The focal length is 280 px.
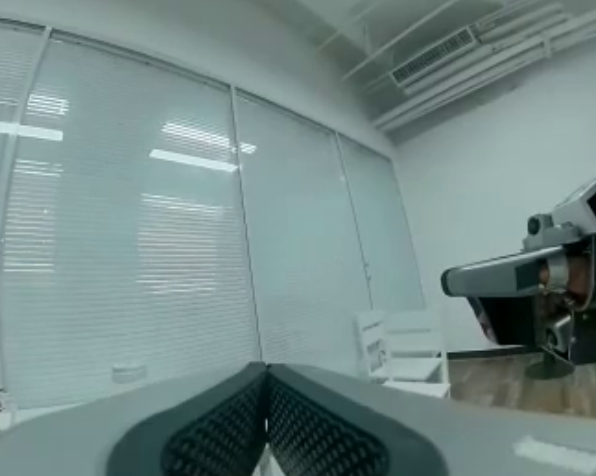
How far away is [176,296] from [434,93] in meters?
2.874

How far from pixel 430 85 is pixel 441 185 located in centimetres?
101.8

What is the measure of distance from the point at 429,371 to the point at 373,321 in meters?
0.524

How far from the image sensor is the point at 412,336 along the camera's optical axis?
1770 mm

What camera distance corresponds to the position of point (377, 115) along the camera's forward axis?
308.0cm

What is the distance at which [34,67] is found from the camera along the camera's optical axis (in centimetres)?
75.3

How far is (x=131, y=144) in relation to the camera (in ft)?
3.530

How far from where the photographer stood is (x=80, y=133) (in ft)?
2.983

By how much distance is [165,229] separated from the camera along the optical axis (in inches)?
44.04

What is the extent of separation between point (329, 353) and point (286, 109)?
5.531 feet

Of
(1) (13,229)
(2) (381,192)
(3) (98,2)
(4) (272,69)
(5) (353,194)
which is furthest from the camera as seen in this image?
(2) (381,192)

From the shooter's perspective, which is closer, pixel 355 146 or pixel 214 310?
pixel 214 310

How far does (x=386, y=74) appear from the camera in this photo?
9.039ft

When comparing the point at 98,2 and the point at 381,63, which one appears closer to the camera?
the point at 98,2

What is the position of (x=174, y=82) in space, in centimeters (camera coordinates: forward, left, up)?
(130.4, 65.7, 86.0)

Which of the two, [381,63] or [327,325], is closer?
[327,325]

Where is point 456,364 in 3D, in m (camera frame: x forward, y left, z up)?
(2.611, -1.661, -1.297)

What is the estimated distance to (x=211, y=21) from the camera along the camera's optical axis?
1583 millimetres

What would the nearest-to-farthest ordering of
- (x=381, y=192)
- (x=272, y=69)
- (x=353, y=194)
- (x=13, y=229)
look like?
(x=13, y=229)
(x=272, y=69)
(x=353, y=194)
(x=381, y=192)

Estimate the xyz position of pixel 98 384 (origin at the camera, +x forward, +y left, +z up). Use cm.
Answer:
(79.1, 70.5, -54.4)

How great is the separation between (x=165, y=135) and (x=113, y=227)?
0.534 metres

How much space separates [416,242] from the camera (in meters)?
2.927

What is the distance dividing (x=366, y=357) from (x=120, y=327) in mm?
1571
